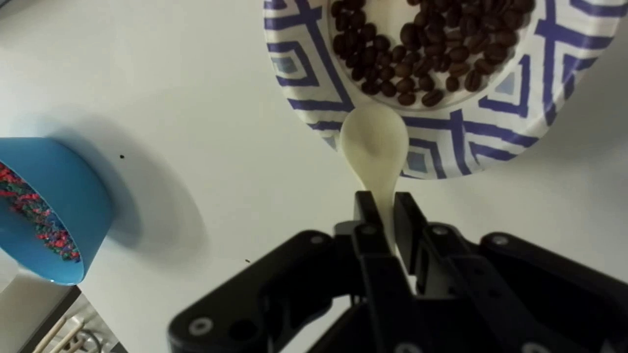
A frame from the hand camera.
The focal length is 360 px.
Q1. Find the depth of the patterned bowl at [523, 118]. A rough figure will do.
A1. 0.16 meters

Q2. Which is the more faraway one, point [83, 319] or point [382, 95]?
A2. point [83, 319]

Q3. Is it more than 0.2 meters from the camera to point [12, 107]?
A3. yes

